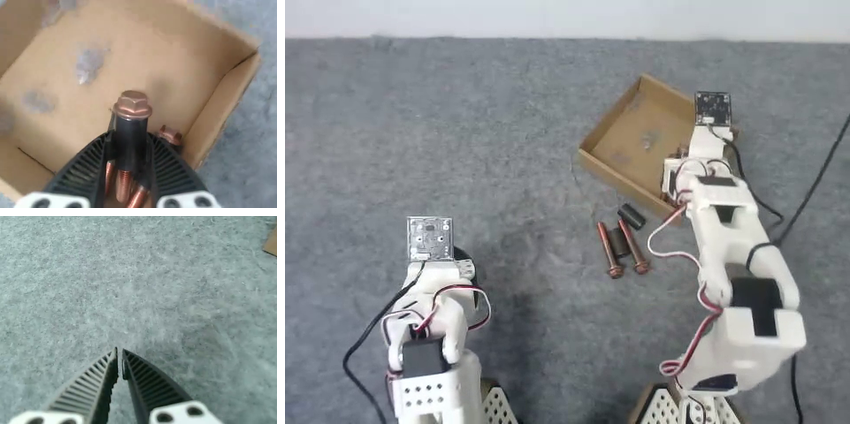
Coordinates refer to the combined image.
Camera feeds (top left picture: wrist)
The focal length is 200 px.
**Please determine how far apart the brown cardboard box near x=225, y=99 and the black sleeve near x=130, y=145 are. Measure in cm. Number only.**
6.8

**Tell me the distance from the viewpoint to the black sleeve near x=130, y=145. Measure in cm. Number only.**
11.4

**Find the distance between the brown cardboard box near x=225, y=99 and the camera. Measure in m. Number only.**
0.128

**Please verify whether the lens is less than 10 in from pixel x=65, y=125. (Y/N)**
Y

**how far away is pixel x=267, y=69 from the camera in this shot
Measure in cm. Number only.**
16.1

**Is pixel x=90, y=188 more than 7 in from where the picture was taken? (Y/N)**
N

